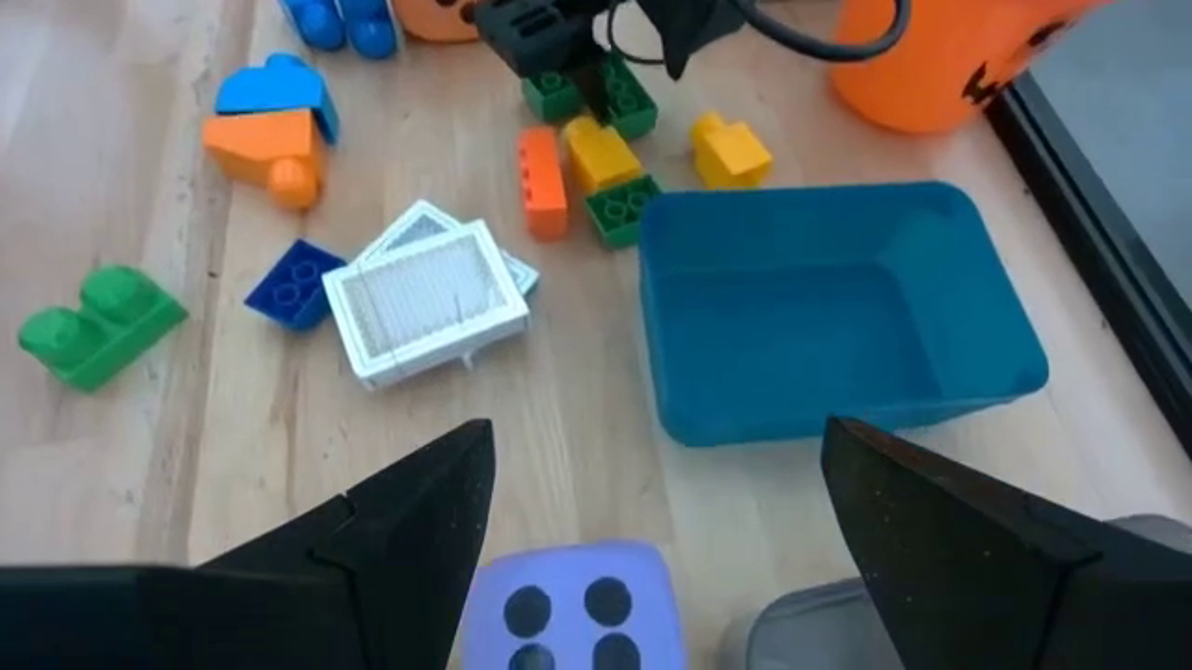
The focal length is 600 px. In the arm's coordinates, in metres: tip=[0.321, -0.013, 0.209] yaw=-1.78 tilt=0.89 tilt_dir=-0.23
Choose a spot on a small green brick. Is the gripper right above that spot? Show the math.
Small green brick: at (615, 205)
Where the gripper would land: (617, 565)
Error right in the image ≈ 0.003 m
Error up in the image ≈ 0.212 m
Image right, in the arm's axes = (cos(yaw), sin(yaw)) = (cos(-1.78), sin(-1.78)) = (-0.208, -0.978)
Image up, in the arm's axes = (-sin(yaw), cos(yaw)) = (0.978, -0.208)
Move = error right · image right + error up · image up = 0.003 · (-0.208, -0.978) + 0.212 · (0.978, -0.208) = (0.207, -0.047) m
Target = tip + move = (0.321, -0.013) + (0.207, -0.047) = (0.528, -0.060) m
Distance to move = √(0.207² + (-0.047)²) = 0.212 m
Lined up (within 0.02 m)? 0.212 ≥ 0.02, so no
